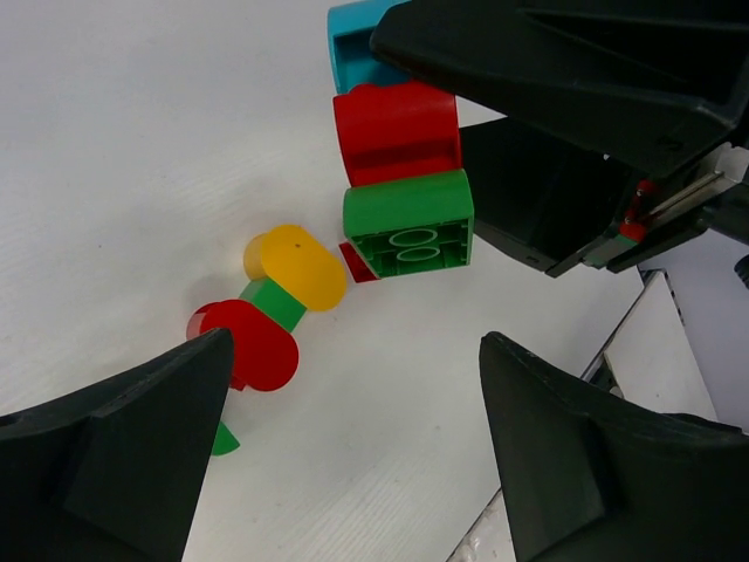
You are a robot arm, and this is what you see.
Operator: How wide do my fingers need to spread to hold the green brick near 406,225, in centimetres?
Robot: 3.0cm
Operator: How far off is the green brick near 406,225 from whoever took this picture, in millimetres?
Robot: 107mm
